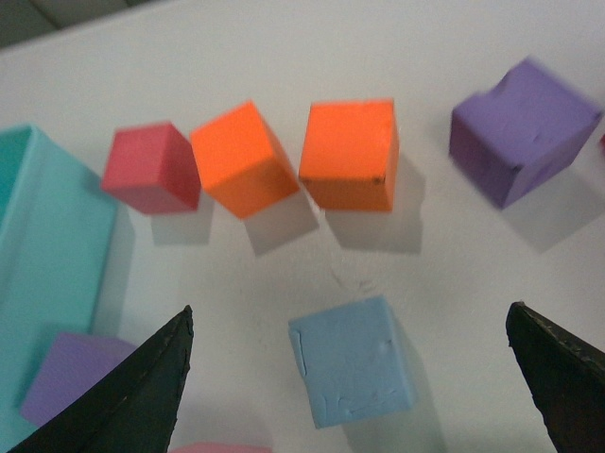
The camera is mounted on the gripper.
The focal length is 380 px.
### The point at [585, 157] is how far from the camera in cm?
26.9 centimeters.

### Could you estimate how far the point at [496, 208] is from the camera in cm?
27.7 centimeters.

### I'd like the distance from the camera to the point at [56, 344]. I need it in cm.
27.9 centimeters.

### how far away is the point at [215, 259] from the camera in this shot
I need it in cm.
33.5 centimeters.

